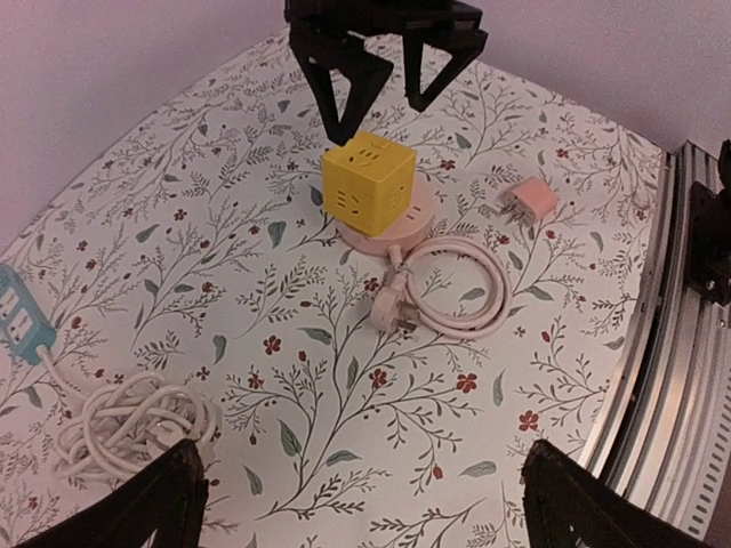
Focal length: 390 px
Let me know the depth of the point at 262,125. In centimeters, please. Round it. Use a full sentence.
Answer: The point at 262,125 sits 49cm from the camera.
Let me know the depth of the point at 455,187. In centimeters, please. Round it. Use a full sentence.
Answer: The point at 455,187 sits 41cm from the camera.
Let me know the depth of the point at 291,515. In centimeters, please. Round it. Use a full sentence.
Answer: The point at 291,515 sits 25cm from the camera.
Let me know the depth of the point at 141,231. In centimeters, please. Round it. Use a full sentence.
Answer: The point at 141,231 sits 40cm from the camera.
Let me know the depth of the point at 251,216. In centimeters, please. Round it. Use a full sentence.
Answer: The point at 251,216 sits 41cm from the camera.
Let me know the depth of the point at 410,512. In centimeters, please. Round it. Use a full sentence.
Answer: The point at 410,512 sits 25cm from the camera.
